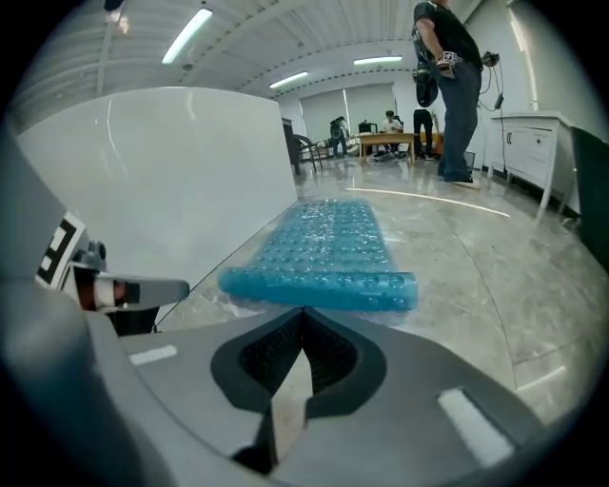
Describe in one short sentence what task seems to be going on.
A gripper seems to be rolling up or unrolling a bumpy mat on the floor.
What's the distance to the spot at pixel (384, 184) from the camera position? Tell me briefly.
Approximately 35.9 in.
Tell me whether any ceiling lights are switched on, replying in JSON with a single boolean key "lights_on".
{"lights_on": true}
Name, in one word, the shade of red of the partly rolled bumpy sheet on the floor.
Blue
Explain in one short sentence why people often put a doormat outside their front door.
It lets people wipe dirt and water off their shoes before coming inside.
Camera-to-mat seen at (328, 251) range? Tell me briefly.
Depth: 15.8 in.
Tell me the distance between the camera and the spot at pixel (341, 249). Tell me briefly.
Approximately 15.6 in.
